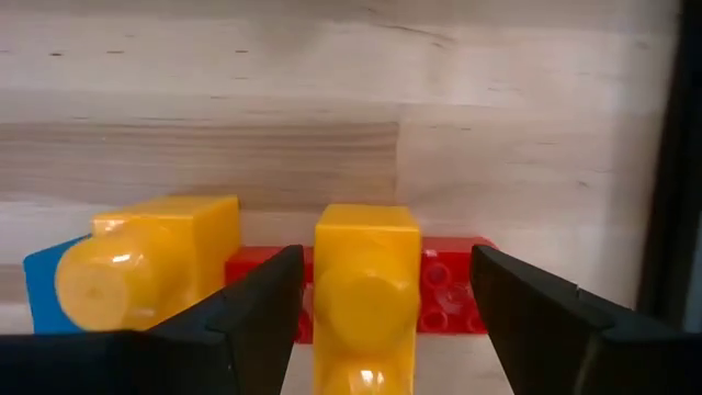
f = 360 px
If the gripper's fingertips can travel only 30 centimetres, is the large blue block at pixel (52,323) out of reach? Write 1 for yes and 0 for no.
0
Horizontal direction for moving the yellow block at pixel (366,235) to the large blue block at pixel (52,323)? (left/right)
Left
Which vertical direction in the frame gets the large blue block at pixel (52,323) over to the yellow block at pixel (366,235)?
Up
